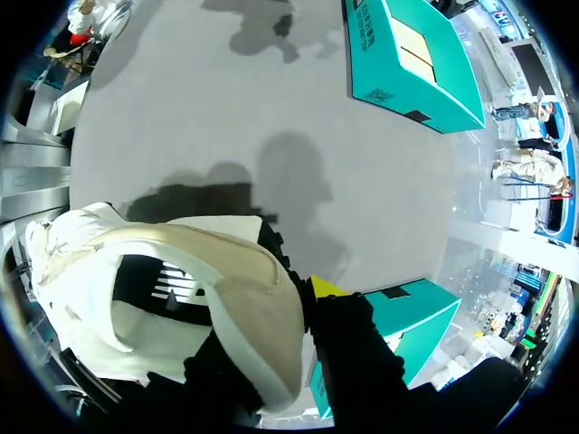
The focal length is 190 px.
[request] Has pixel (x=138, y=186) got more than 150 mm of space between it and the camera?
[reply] yep
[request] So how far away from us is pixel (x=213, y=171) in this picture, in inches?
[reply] 10.9 in
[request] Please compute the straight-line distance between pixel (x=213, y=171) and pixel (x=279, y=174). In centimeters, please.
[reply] 10.3 cm
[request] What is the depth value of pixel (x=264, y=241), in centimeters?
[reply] 12.9 cm
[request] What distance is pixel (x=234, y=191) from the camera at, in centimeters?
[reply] 28.8 cm
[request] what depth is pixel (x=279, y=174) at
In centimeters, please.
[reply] 29.9 cm
